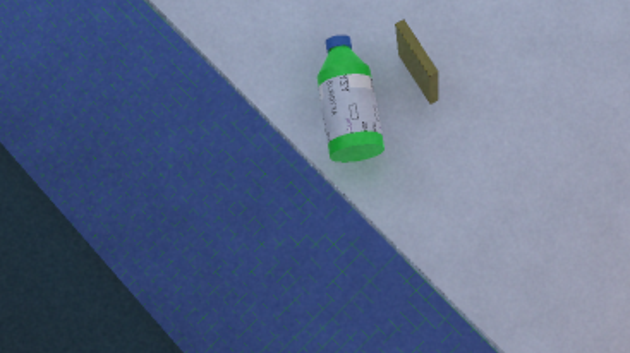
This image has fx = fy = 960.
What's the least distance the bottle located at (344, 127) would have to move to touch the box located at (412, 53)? roughly 42mm
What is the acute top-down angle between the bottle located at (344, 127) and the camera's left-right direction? roughly 81°
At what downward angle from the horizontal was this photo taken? roughly 74°
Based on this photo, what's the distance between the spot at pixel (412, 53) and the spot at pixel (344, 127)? roughly 111mm
